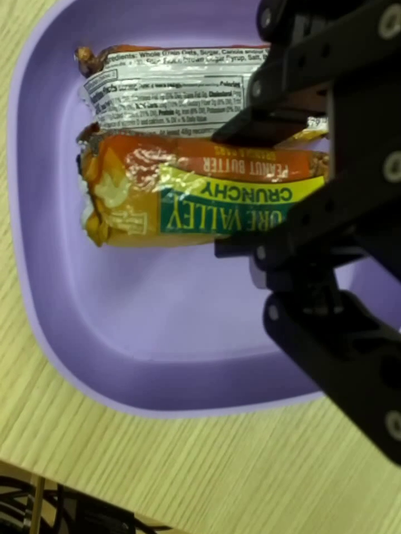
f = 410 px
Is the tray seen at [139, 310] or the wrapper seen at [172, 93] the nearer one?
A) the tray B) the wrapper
B)
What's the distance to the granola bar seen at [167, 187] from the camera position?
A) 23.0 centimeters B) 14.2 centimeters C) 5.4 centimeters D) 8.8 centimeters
B)
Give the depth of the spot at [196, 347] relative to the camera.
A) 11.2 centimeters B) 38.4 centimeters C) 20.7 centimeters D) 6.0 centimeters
C)
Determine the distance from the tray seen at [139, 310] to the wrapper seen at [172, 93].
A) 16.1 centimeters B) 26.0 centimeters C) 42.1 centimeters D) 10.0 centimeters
D)
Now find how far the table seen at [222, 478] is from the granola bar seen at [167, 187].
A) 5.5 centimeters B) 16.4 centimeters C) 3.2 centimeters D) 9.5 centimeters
B)
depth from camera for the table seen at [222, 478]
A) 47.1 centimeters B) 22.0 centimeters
B)
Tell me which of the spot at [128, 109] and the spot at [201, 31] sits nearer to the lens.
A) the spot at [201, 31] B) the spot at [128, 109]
B)
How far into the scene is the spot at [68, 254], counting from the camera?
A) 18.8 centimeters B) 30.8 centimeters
A)
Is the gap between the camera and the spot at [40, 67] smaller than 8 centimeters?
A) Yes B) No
B)
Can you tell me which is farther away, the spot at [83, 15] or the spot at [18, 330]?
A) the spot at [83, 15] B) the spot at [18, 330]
B)
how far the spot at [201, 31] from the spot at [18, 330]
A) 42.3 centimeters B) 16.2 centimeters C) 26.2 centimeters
B)
